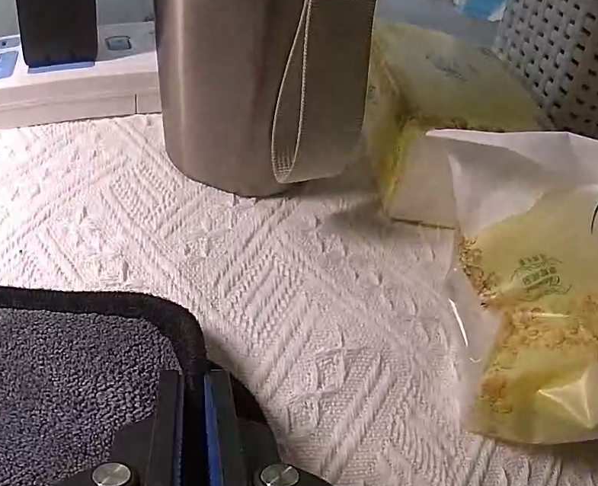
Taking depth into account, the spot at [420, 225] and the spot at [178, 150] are 11 cm apart.
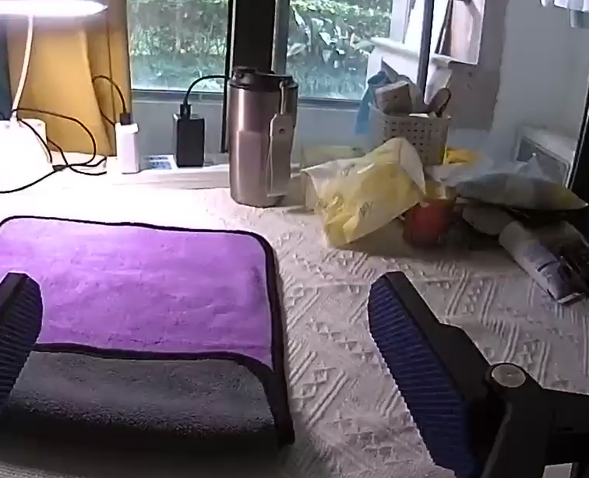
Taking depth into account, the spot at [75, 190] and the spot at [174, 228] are 16 cm apart.
